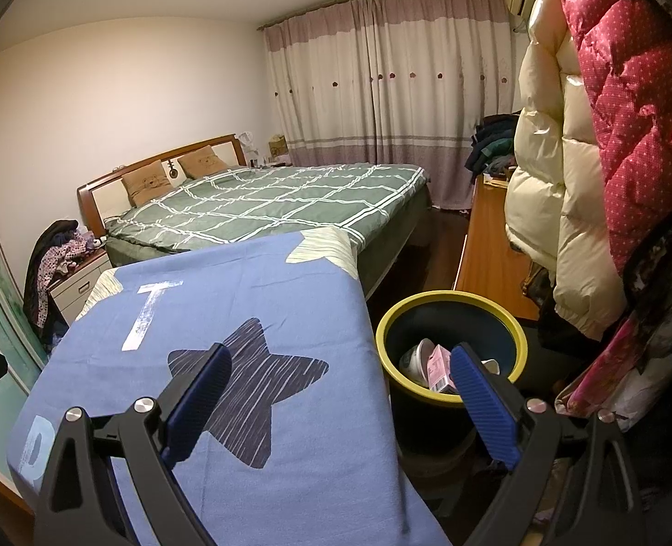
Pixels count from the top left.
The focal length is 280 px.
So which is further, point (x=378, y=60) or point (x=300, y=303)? Point (x=378, y=60)
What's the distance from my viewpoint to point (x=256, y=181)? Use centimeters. 233.2 centimetres
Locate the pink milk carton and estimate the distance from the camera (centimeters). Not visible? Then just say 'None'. (x=439, y=368), 43.0 centimetres
